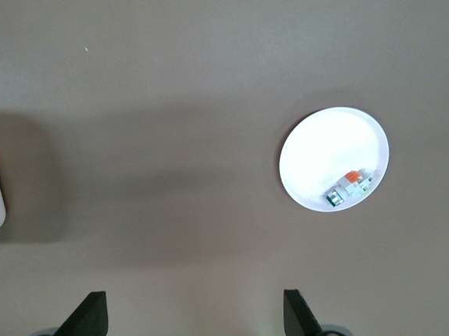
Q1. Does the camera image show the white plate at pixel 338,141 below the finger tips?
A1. No.

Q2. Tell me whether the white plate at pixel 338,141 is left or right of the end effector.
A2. Right.

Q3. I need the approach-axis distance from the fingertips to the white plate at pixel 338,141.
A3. Around 35.7 centimeters.

